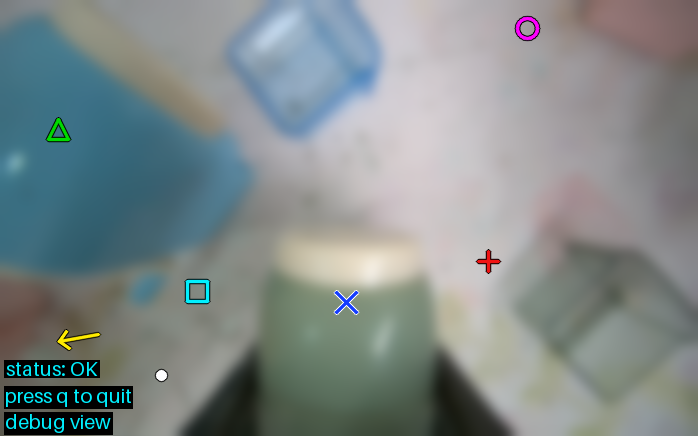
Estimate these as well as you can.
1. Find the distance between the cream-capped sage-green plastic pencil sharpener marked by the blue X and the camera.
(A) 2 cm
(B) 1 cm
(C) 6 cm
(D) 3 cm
C
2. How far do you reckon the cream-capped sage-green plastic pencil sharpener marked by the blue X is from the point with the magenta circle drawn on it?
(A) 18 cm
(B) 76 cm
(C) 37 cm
A
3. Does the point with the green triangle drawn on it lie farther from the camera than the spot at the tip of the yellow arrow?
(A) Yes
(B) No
B
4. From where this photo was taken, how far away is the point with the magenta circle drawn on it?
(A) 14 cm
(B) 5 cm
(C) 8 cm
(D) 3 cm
A
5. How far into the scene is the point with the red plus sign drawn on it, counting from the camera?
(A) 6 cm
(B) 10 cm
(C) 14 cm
C
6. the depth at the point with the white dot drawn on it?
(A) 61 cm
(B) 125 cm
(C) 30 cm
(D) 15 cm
D
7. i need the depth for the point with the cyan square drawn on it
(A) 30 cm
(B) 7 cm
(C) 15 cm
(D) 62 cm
C
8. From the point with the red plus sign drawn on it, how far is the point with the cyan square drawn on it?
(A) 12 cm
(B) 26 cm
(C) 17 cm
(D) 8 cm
C
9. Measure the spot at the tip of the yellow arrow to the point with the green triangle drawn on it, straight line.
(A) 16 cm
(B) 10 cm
A
